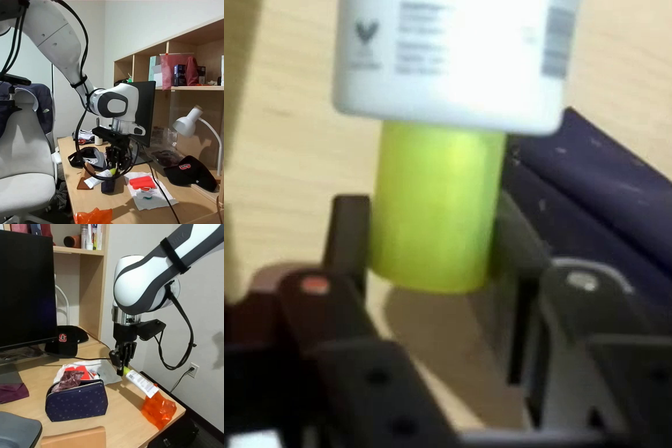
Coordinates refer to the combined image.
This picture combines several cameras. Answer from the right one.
Q: Can you see whether the yellow-green cap at (435, 205) or the spot at pixel (667, 346) is farther from the camera? Return JSON.
A: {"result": "yellow-green cap at (435, 205)"}
Q: does the spot at pixel (546, 351) exceed 3.2 in in distance from the camera
Return JSON.
A: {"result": true}
Q: how far away is the spot at pixel (585, 402) from the yellow-green cap at (435, 205)
(Unit: inches) Return JSON.
A: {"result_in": 1.9}
